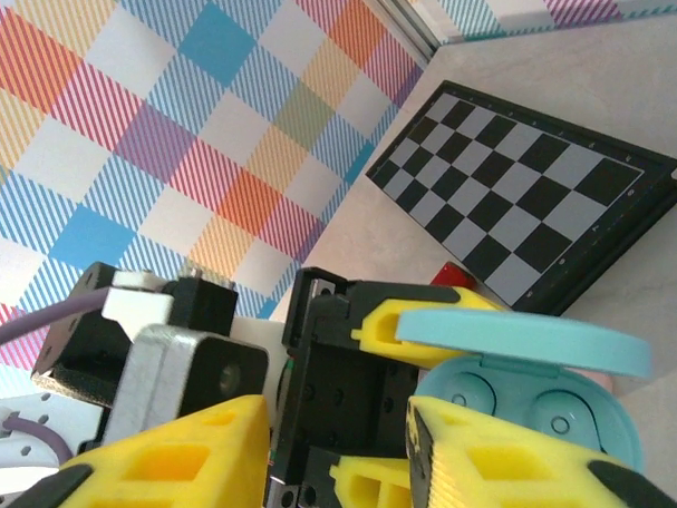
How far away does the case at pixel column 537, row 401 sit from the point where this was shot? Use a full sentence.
In camera coordinates, the case at pixel column 537, row 401 has a depth of 12.0 cm.

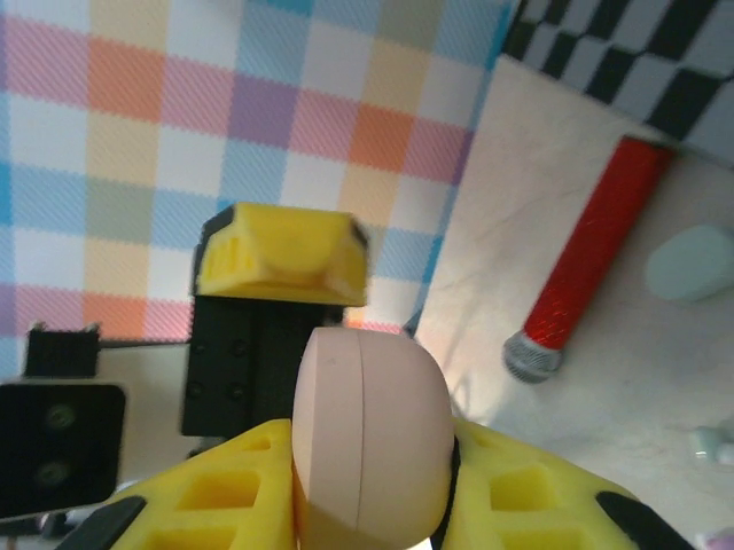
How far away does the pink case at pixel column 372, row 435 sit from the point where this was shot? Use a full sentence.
In camera coordinates, the pink case at pixel column 372, row 435 has a depth of 6.9 cm.

